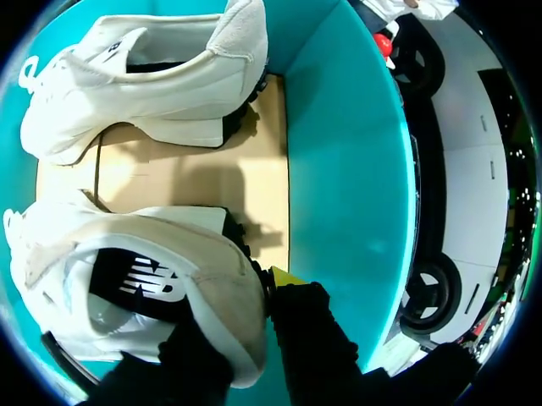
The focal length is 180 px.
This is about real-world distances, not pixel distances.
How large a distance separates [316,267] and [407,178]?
0.104m

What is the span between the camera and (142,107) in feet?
0.269

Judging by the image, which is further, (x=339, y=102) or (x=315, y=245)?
(x=315, y=245)

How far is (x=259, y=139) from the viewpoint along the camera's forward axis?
18.0 cm

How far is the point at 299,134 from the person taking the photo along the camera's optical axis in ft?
0.541

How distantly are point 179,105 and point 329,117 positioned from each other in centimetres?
10.6

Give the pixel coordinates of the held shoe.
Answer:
(170,288)

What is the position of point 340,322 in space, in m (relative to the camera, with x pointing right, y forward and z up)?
(0.056, 0.103, -0.090)

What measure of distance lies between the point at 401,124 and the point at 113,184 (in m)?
0.233

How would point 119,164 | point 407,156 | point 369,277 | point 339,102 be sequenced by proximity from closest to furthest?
point 407,156 < point 369,277 < point 339,102 < point 119,164

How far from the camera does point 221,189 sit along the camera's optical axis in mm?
169

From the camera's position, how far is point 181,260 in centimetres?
6.4

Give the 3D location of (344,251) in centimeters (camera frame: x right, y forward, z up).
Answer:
(5.3, 10.9, -3.3)

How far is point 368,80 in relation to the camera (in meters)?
0.076

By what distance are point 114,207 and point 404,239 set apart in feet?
0.750

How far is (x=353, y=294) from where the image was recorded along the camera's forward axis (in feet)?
0.313

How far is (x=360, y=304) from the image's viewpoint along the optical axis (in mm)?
88
